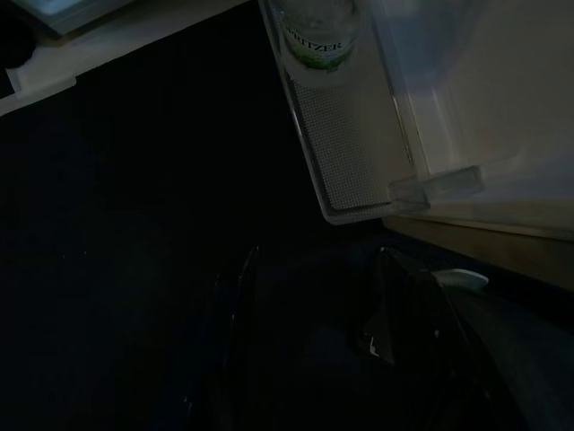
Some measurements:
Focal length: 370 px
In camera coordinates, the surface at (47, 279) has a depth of 61.8 cm.
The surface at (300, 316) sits 60.0 cm from the camera.
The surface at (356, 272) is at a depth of 58.9 cm.
